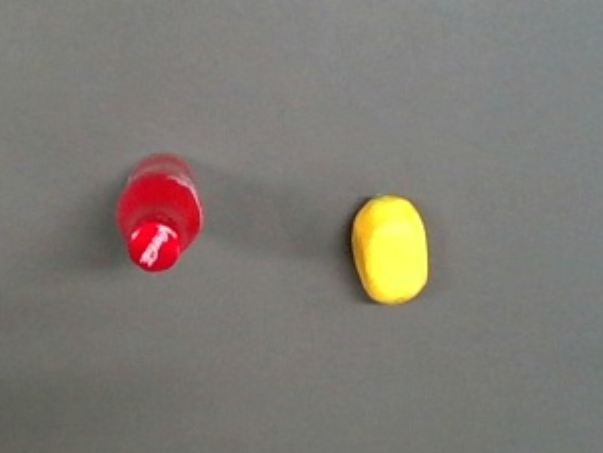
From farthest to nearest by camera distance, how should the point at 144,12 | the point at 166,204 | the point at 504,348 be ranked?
the point at 504,348 > the point at 144,12 > the point at 166,204

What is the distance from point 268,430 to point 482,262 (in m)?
0.215

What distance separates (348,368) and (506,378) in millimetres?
131

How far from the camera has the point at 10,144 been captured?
539 millimetres

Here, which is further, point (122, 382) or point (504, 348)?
point (504, 348)

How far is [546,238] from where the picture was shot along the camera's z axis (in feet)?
2.054

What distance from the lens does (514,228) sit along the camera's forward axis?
2.032ft

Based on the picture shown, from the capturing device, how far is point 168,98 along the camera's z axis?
0.552 m

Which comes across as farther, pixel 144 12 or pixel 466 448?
pixel 466 448

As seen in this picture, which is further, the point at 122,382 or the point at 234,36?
the point at 122,382

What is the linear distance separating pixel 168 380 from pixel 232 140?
19.5 cm

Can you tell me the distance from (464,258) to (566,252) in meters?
0.082

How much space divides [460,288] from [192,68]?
26.8cm

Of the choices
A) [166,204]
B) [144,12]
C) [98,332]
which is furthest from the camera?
[98,332]

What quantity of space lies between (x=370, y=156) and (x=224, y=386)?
212 mm

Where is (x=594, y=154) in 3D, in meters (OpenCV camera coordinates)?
(0.220, -0.054, 0.618)

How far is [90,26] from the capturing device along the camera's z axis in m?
0.532

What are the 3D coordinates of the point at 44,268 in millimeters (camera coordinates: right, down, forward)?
(-194, 32, 563)

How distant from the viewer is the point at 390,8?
56.7 cm

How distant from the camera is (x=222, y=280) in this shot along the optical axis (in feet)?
1.930

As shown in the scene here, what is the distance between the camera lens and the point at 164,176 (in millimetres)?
499

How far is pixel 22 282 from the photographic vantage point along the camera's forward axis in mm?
562

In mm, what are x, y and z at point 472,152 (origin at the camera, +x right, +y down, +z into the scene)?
(126, -55, 600)
